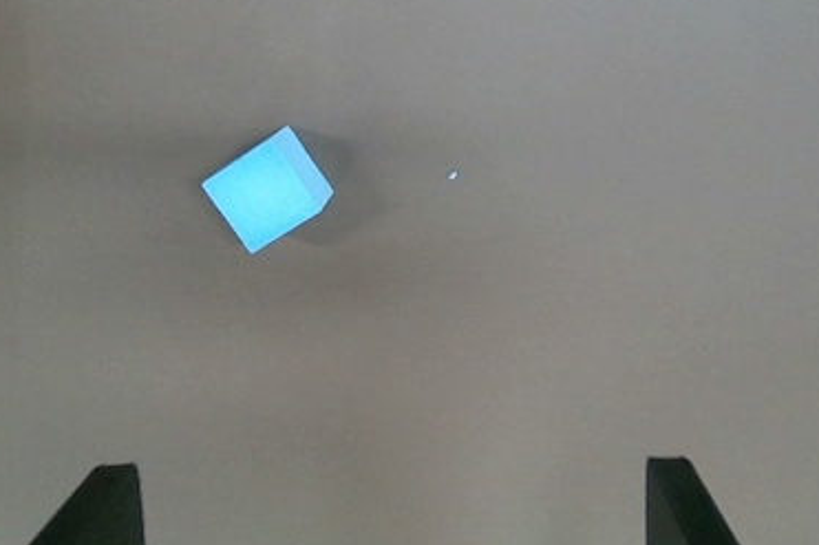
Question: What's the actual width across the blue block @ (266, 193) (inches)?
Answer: 2.7

